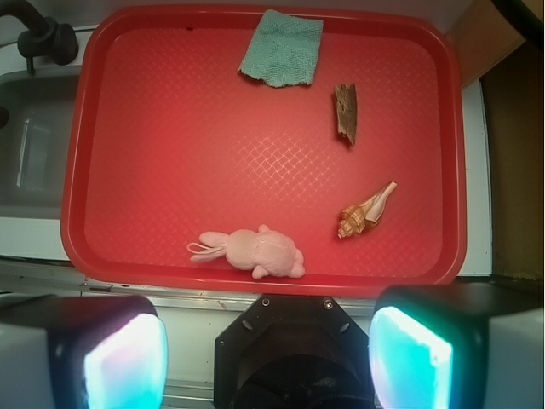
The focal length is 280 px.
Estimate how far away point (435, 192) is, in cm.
29.6
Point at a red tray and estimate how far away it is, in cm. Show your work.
Position in the image: (170, 128)
Opposite edges: (71, 139), (463, 160)
Span in pixels = sqrt((463 - 71)**2 + (160 - 139)**2) = 393 px
Physical span ~ 41.9 cm
Distance = focal length * physical span / span in pixels = 280 * 41.9 / 393 = 29.9 cm
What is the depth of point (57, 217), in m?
0.30
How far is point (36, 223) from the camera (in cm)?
30.2
